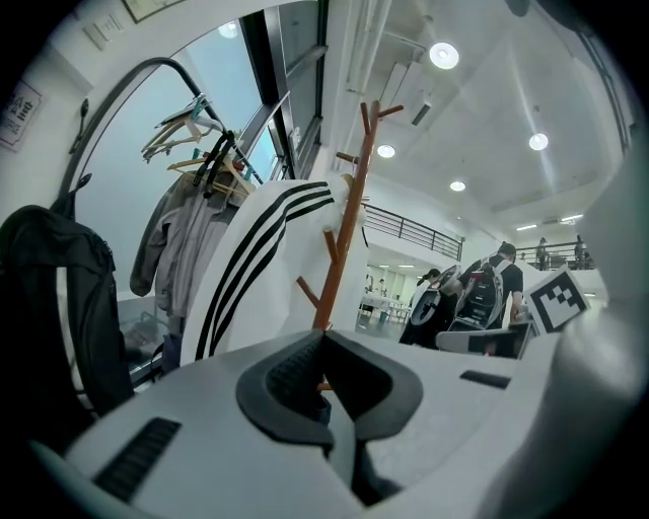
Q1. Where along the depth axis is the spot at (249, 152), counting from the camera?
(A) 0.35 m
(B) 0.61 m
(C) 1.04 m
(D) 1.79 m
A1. (C) 1.04 m

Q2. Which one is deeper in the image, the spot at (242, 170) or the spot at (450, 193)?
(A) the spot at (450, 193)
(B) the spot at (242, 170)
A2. (A) the spot at (450, 193)

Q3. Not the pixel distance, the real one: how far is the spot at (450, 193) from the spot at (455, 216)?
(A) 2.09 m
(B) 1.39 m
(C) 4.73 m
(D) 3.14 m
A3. (B) 1.39 m

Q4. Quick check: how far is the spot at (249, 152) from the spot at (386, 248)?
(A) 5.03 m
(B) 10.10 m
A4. (A) 5.03 m

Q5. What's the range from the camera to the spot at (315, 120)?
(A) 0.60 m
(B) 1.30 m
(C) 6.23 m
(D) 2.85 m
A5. (D) 2.85 m

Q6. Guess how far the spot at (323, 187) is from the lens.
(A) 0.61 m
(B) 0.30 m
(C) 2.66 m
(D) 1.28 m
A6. (B) 0.30 m

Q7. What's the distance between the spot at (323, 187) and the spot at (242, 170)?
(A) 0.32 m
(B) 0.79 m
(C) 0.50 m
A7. (C) 0.50 m

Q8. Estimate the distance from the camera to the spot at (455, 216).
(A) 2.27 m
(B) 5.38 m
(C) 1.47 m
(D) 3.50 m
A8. (B) 5.38 m

